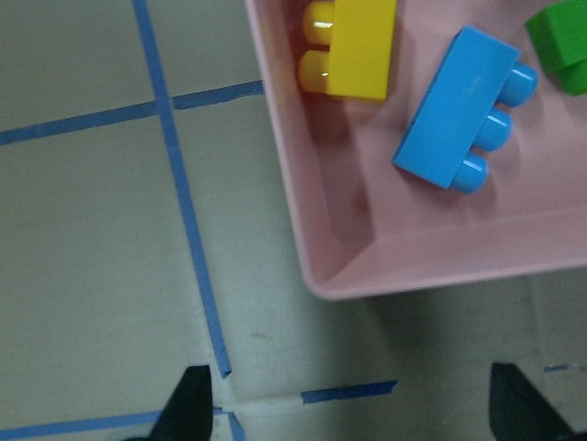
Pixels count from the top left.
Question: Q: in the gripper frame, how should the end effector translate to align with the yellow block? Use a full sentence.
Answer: Before approaching the yellow block, the arm must first move 10 millimetres to the right and 156 millimetres up.

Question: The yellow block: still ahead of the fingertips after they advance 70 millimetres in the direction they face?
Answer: Yes.

